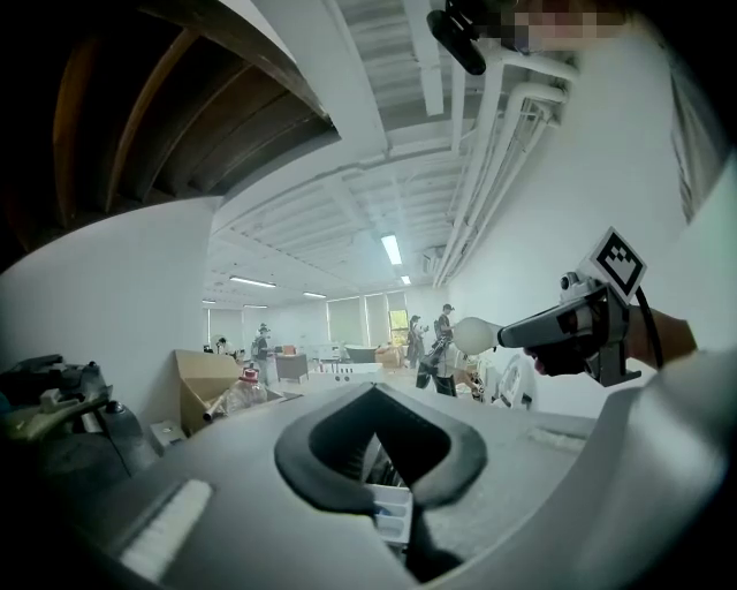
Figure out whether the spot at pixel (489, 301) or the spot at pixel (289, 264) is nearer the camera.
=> The spot at pixel (489, 301), it seems.
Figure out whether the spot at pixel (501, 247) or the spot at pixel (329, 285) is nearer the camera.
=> The spot at pixel (501, 247), it seems.
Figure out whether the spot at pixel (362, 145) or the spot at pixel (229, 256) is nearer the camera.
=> The spot at pixel (362, 145), it seems.
